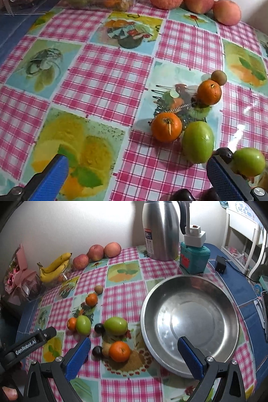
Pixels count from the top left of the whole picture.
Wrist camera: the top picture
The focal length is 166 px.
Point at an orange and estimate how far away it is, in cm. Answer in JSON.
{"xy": [166, 127], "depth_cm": 18.1}
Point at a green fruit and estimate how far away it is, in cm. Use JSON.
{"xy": [197, 142], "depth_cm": 17.2}
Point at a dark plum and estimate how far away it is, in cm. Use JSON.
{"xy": [182, 199], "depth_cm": 15.6}
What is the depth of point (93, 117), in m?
0.214
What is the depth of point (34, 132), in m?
0.199
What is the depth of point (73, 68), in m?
0.247
